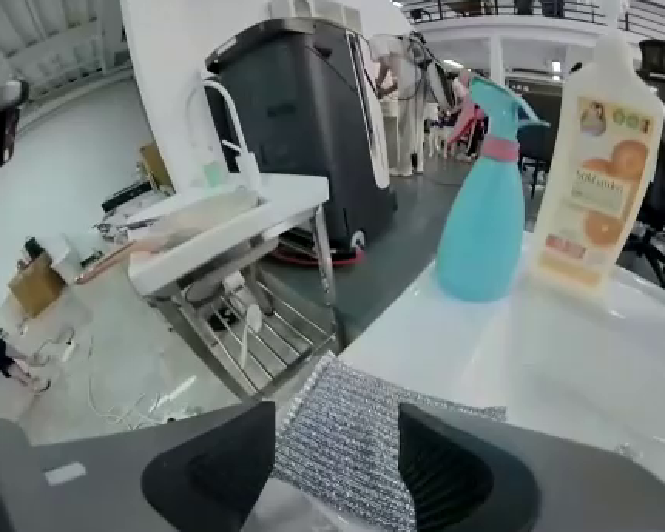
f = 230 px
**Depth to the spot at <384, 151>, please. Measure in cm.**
118.4 cm

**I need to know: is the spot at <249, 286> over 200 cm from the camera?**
No

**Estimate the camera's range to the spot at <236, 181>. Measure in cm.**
86.0 cm

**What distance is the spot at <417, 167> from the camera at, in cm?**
233.0 cm

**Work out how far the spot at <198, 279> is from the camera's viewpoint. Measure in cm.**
47.9 cm

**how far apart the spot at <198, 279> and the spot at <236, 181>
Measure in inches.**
20.9 in

